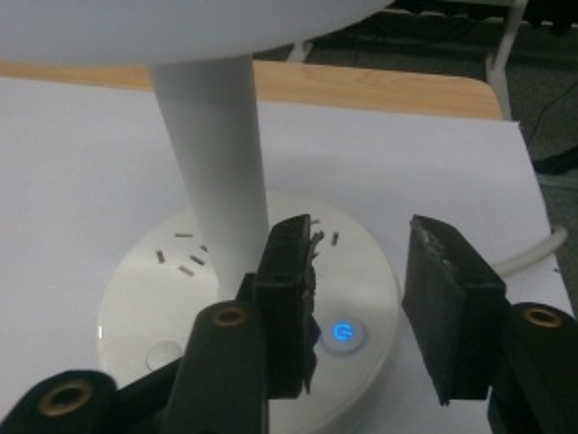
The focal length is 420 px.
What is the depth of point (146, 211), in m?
0.23
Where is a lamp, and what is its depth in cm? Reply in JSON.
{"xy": [194, 39], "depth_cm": 5.3}
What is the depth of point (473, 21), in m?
1.91
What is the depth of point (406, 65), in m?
1.64
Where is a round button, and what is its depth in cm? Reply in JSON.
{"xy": [343, 329], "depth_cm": 15.2}
